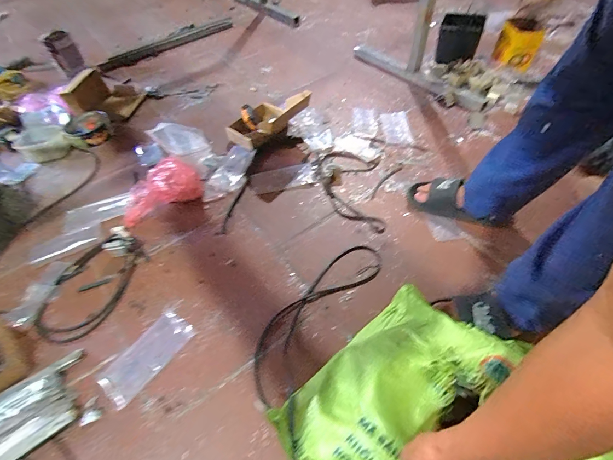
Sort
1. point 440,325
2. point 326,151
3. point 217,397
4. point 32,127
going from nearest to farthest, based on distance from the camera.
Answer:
1. point 440,325
2. point 217,397
3. point 326,151
4. point 32,127

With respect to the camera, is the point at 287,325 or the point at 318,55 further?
the point at 318,55

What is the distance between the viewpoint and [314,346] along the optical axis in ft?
2.207

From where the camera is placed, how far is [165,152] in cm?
109.2

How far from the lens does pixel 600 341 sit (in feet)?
0.648

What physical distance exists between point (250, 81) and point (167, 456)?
4.367ft

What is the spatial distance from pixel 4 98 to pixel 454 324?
1.837 metres

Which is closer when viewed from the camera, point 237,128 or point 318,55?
point 237,128

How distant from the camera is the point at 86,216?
92.8 cm

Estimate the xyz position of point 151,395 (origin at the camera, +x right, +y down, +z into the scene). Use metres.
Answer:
(-0.309, 0.330, 0.633)

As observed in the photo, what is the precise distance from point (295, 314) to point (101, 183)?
795mm

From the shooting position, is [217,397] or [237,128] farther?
[237,128]

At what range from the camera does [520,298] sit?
582 millimetres

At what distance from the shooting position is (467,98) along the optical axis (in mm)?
1149

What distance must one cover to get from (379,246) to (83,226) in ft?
2.710

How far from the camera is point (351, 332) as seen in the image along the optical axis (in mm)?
681

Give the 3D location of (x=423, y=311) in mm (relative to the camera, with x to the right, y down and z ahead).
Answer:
(226, 156, 609)

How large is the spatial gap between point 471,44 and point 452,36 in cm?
7.8

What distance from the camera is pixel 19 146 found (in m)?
1.049

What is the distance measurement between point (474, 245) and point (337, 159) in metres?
0.476

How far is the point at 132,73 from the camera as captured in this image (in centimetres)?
142.9

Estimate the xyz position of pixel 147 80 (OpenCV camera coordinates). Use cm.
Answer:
(-70.9, -66.5, 141.2)

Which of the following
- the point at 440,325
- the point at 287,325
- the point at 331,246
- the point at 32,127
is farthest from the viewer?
the point at 32,127
